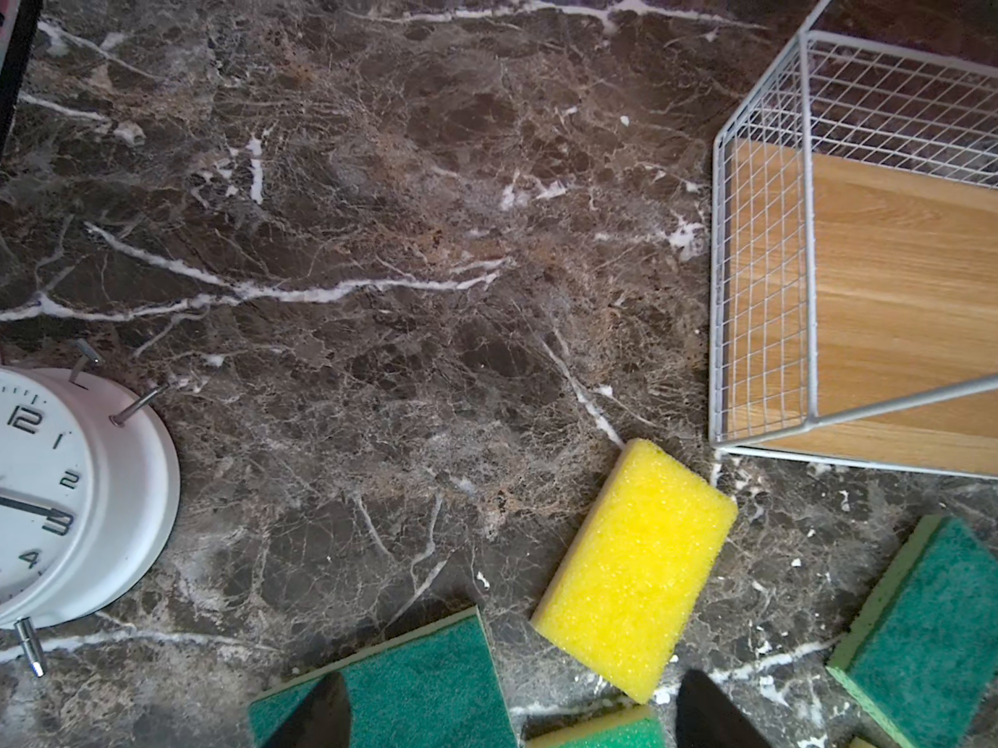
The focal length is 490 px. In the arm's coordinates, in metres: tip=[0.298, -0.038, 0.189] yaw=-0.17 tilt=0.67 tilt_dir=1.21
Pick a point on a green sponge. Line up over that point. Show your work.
Green sponge: pixel (429, 731)
Going straight down, the gripper lands at: (455, 584)
Offset right in the image ≈ -0.012 m
Offset up in the image ≈ -0.062 m
Image right, in the arm's axes = (cos(yaw), sin(yaw)) = (cos(-0.17), sin(-0.17)) = (0.986, -0.169)
Image up, in the arm's axes = (-sin(yaw), cos(yaw)) = (0.169, 0.986)
Move = offset right · image right + offset up · image up = -0.012 · (0.986, -0.169) + (-0.062) · (0.169, 0.986) = (-0.022, -0.059) m
Target = tip + move = (0.298, -0.038) + (-0.022, -0.059) = (0.276, -0.097) m
Length of the move = √((-0.022)² + (-0.059)²) = 0.063 m
Lined up already (within 0.02 m)? 0.063 ≥ 0.02, so no
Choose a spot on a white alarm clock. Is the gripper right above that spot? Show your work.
White alarm clock: pixel (4, 493)
Going straight down, the gripper lands at: (455, 584)
Offset right in the image ≈ -0.193 m
Offset up in the image ≈ 0.044 m
Image right, in the arm's axes = (cos(yaw), sin(yaw)) = (cos(-0.17), sin(-0.17)) = (0.986, -0.169)
Image up, in the arm's axes = (-sin(yaw), cos(yaw)) = (0.169, 0.986)
Move = offset right · image right + offset up · image up = -0.193 · (0.986, -0.169) + 0.044 · (0.169, 0.986) = (-0.183, 0.076) m
Target = tip + move = (0.298, -0.038) + (-0.183, 0.076) = (0.115, 0.038) m
Length of the move = √((-0.183)² + 0.076²) = 0.198 m
Lined up (within 0.02 m)? 0.198 ≥ 0.02, so no
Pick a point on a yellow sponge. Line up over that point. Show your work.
Yellow sponge: pixel (612, 613)
Going straight down, the gripper lands at: (455, 584)
Offset right in the image ≈ 0.082 m
Offset up in the image ≈ -0.013 m
Image right, in the arm's axes = (cos(yaw), sin(yaw)) = (cos(-0.17), sin(-0.17)) = (0.986, -0.169)
Image up, in the arm's axes = (-sin(yaw), cos(yaw)) = (0.169, 0.986)
Move = offset right · image right + offset up · image up = 0.082 · (0.986, -0.169) + (-0.013) · (0.169, 0.986) = (0.079, -0.027) m
Target = tip + move = (0.298, -0.038) + (0.079, -0.027) = (0.377, -0.065) m
Length of the move = √(0.079² + (-0.027)²) = 0.083 m
Lined up already (within 0.02 m)? 0.083 ≥ 0.02, so no
